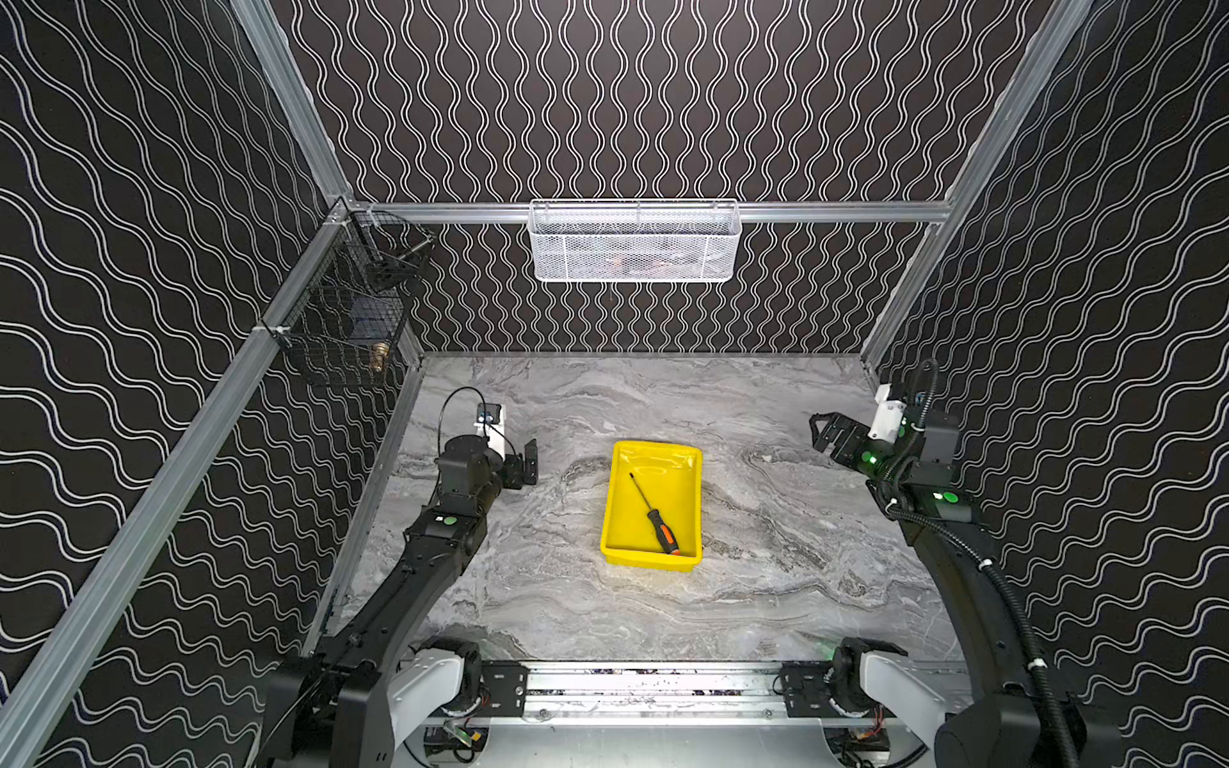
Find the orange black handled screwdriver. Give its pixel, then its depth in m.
(666, 536), 0.894 m
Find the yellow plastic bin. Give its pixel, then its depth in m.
(670, 477), 1.007 m
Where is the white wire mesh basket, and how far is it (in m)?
(632, 241), 0.617 m
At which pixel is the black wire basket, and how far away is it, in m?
(348, 324), 0.938 m
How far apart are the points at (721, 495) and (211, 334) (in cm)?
87.8
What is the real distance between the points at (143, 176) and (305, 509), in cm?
53.5
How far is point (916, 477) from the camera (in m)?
0.59
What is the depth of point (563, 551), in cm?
90.8
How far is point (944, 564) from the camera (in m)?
0.51
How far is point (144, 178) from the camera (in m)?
0.54
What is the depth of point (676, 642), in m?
0.81
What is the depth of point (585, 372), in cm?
120.2
